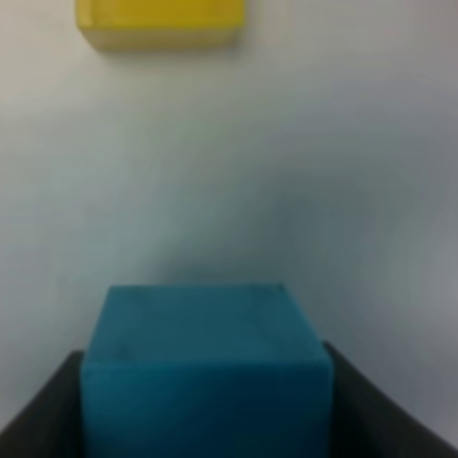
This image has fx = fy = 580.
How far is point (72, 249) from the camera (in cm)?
17.8
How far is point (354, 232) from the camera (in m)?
0.187
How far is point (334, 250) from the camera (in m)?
0.188
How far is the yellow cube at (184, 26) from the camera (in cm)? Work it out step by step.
Actual size ≈ 4.0 cm
Edges: (77, 26), (244, 26)
Apparent size = 244 - 77 = 167 px
Depth = focal length · actual size / apparent size = 580 · 4.0 / 167 = 13.9 cm
